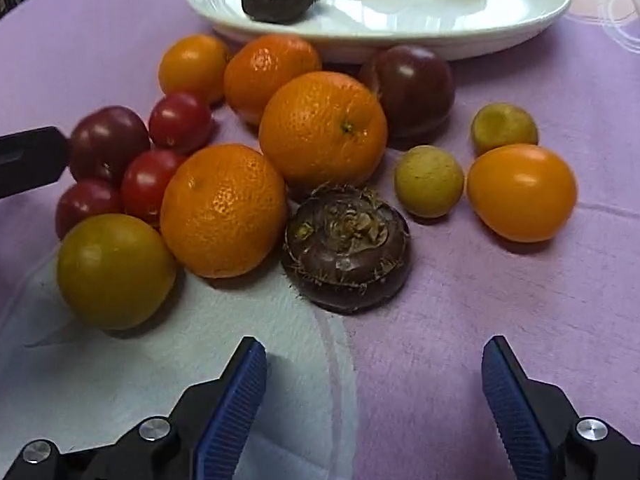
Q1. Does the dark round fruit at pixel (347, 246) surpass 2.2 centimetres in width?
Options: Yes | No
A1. Yes

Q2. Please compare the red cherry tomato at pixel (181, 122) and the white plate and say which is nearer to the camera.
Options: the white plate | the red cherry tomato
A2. the red cherry tomato

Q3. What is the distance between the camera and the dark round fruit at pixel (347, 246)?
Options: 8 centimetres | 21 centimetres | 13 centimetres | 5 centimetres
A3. 13 centimetres

